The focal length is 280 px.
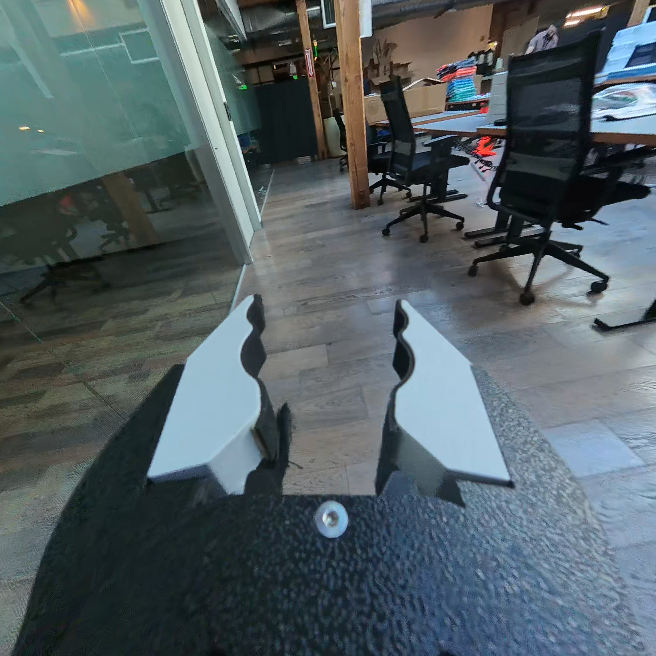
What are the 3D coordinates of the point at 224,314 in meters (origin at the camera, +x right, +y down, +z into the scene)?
(-0.720, -0.094, 1.916)

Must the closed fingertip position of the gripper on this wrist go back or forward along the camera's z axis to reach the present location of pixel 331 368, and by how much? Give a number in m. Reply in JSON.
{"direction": "forward", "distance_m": 1.196}

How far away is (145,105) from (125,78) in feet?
0.42

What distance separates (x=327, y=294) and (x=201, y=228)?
240.8 centimetres

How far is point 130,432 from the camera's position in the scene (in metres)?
0.07

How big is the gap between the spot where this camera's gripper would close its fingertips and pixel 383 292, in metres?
1.71

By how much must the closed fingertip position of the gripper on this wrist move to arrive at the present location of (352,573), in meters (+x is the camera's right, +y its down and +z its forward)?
(0.004, 0.054, -0.109)

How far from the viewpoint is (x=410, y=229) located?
8.489ft

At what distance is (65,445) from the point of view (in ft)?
4.11

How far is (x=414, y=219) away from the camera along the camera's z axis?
2749mm

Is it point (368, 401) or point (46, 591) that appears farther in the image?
point (368, 401)

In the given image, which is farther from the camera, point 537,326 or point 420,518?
point 537,326

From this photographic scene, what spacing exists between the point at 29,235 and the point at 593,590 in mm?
4391

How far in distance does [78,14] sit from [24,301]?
96.53 inches

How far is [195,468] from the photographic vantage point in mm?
61

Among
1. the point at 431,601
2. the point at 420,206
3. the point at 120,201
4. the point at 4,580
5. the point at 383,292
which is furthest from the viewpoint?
the point at 120,201

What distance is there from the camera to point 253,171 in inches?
180.49

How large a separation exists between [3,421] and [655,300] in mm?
3253

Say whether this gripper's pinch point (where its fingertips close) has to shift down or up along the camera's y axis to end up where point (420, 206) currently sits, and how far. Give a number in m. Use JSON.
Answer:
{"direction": "up", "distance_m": 1.050}

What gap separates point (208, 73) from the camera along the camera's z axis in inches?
95.66

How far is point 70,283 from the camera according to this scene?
9.423ft

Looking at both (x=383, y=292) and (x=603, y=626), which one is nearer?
(x=603, y=626)

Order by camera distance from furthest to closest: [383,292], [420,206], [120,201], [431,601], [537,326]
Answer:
[120,201] → [420,206] → [383,292] → [537,326] → [431,601]

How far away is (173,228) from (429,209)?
2924 millimetres

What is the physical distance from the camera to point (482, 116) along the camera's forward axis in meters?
2.42

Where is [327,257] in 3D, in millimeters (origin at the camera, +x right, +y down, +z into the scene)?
(-4, -610, 2381)

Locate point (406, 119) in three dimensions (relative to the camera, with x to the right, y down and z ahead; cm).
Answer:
(53.3, -141.8, 187.1)
